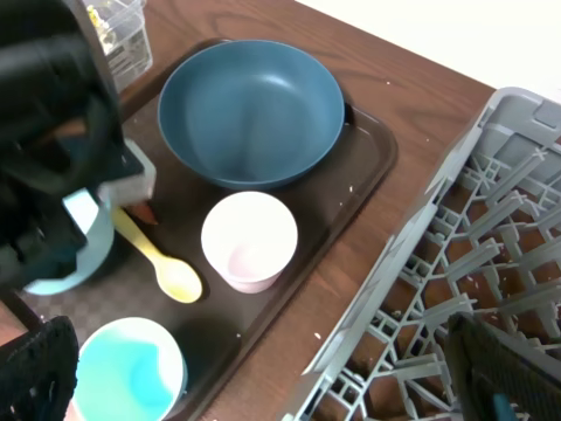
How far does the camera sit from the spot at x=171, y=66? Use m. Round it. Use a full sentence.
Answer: In this image, the depth of the spot at x=171, y=66 is roughly 0.49 m.
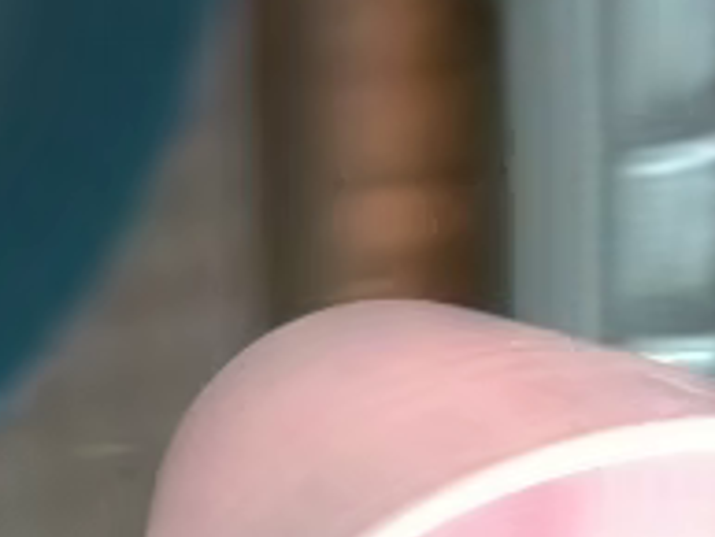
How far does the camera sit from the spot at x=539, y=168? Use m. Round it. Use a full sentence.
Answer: In this image, the depth of the spot at x=539, y=168 is roughly 0.28 m.
